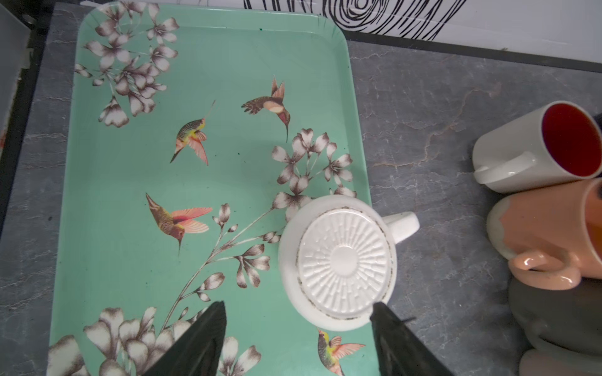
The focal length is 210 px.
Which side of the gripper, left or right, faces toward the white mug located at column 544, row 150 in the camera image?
Right
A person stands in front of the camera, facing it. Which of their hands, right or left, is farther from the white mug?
Right
